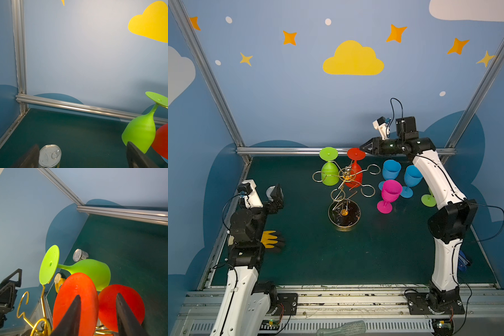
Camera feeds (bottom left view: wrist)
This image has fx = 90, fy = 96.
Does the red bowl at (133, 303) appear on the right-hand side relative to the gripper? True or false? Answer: True.
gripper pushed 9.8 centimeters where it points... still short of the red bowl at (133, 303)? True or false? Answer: False.
